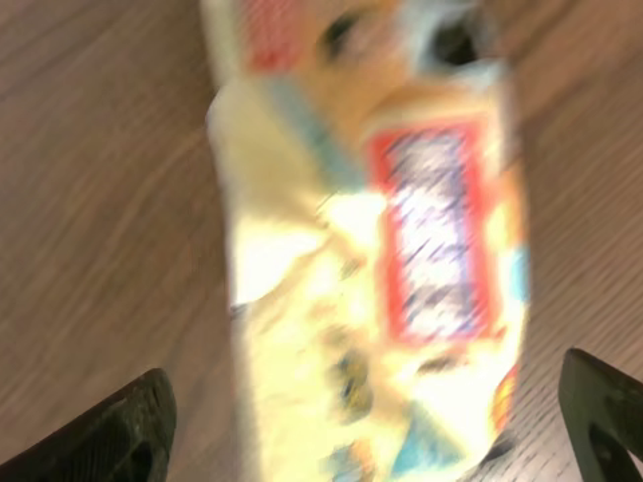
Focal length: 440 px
which farther the spot at pixel (26, 130) or the spot at pixel (544, 91)	The spot at pixel (26, 130)
nearest pick (the spot at pixel (110, 113), the spot at pixel (639, 459))	The spot at pixel (639, 459)
depth at the spot at pixel (135, 434)	7.4 cm
